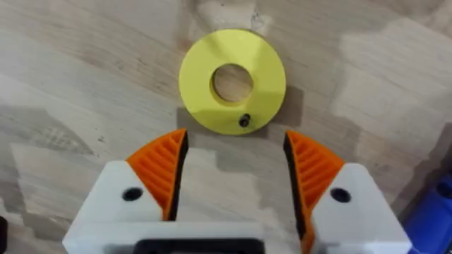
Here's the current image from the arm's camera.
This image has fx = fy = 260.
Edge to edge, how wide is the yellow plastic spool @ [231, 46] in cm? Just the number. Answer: 8.9
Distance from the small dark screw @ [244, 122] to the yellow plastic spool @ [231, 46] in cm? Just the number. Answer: 6.4
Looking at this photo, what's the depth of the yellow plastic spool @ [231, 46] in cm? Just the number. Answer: 20.2
